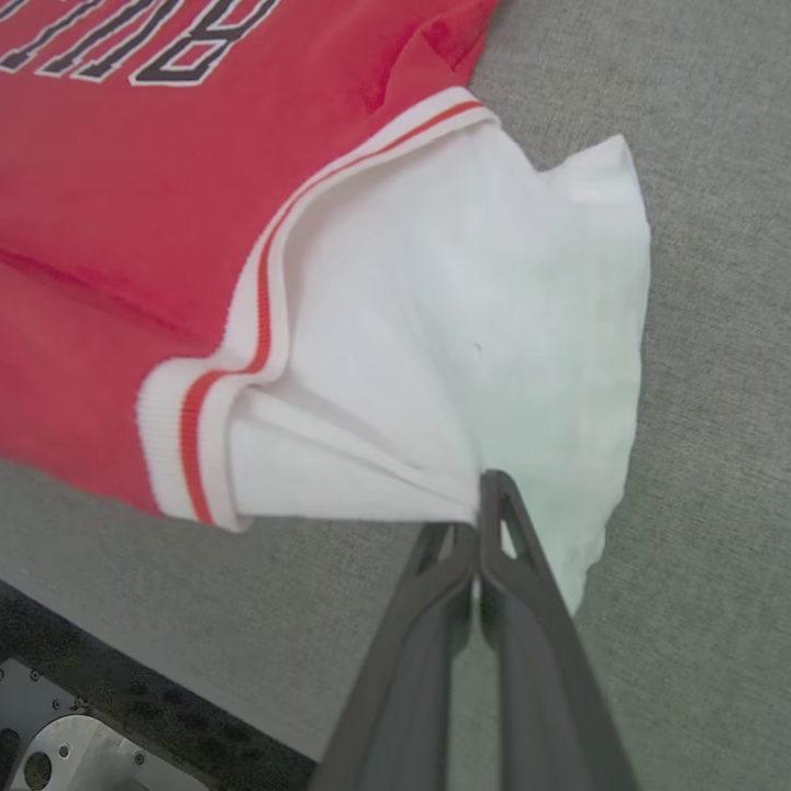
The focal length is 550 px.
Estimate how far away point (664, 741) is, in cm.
15.1
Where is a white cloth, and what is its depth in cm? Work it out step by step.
Position in the image: (467, 262)
Endpoints: (285, 283), (638, 387)
Apparent size = sqrt((638 - 285)**2 + (387 - 283)**2) = 368 px
Real size ~ 9.3 cm
Distance from the camera = focal length * real size / apparent size = 550 * 9.3 / 368 = 13.9 cm
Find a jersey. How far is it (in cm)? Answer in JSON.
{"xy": [52, 163], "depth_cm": 15.9}
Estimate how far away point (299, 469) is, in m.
0.106
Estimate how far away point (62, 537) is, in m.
0.193
